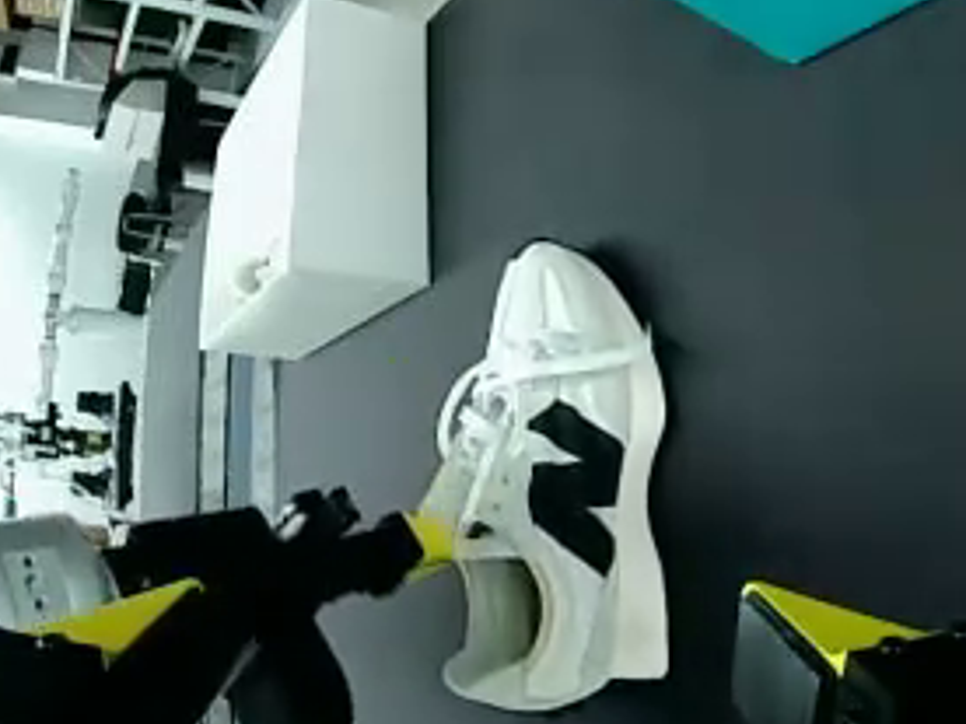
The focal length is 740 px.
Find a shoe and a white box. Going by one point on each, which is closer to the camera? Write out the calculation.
Shoe: pixel (551, 428), depth ≈ 40.8 cm
White box: pixel (320, 229), depth ≈ 63.5 cm
Comparison: 40.8 < 63.5
Answer: shoe
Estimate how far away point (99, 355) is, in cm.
407.4
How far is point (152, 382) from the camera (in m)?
2.388
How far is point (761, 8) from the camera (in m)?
0.312
